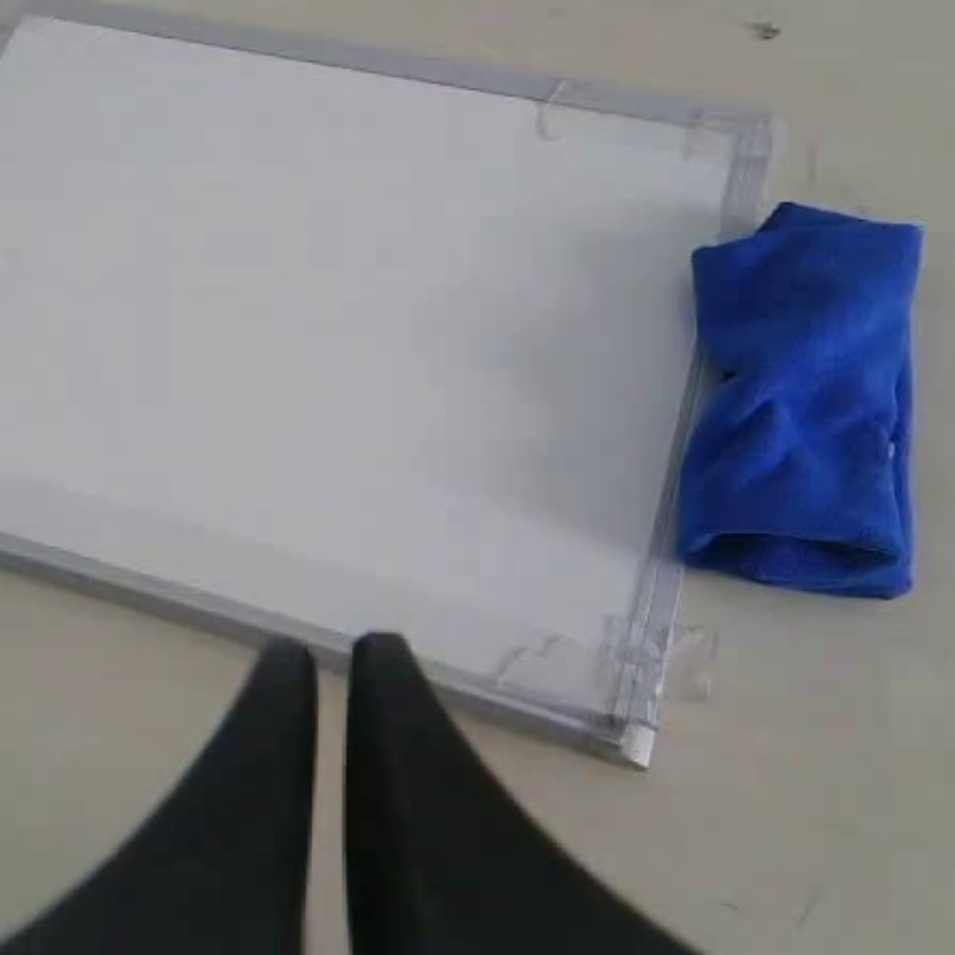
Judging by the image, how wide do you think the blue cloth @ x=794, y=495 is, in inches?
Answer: 3.1 inches.
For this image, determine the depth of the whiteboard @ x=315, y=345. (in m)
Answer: 0.484 meters.
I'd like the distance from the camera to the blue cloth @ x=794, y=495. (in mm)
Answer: 388 millimeters.
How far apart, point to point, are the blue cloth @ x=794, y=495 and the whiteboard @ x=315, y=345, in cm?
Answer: 21.1 centimeters.
